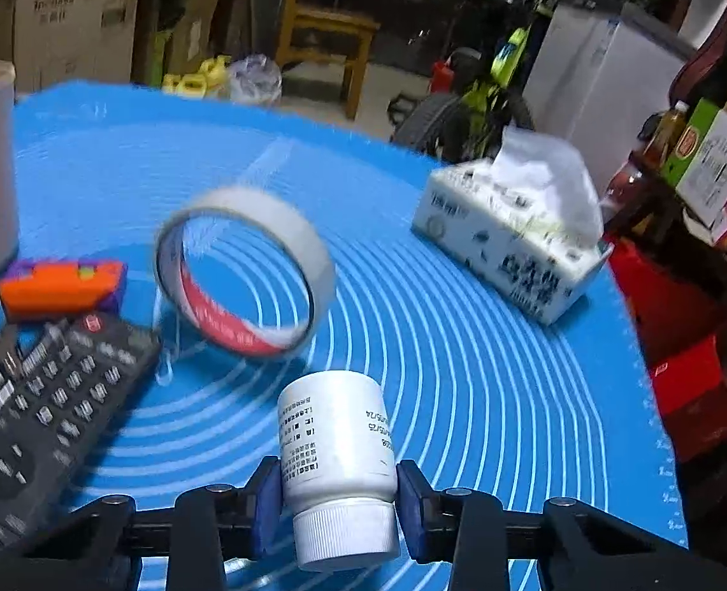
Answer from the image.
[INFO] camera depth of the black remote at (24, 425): 14.7 centimetres
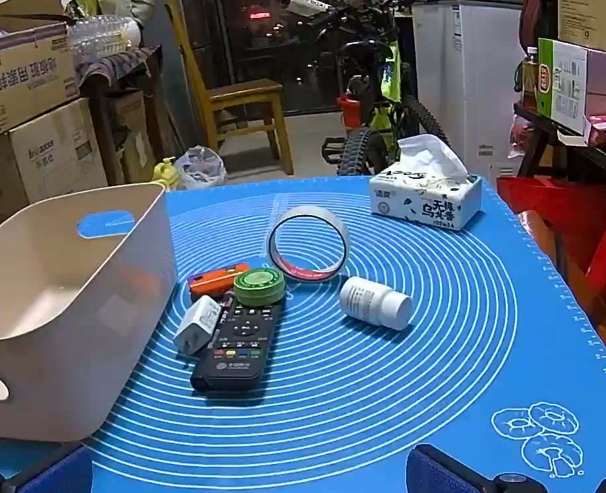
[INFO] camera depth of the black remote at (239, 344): 40.5 centimetres
